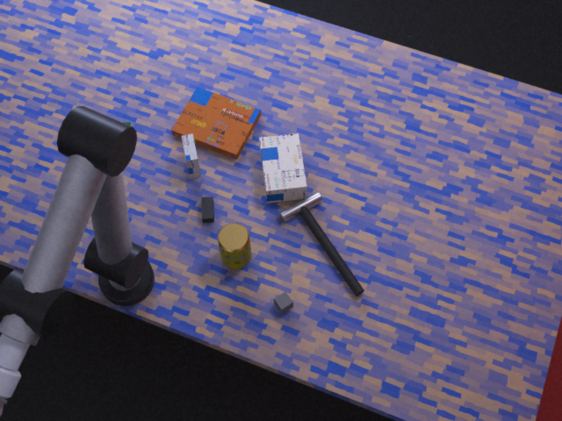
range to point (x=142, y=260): 6 feet
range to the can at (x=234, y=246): 6 feet
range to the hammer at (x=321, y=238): 6 feet
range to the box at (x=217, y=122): 7 feet
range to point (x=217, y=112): 7 feet
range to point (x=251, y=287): 6 feet
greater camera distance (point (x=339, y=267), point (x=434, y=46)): point (x=434, y=46)
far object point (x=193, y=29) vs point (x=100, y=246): point (x=193, y=29)
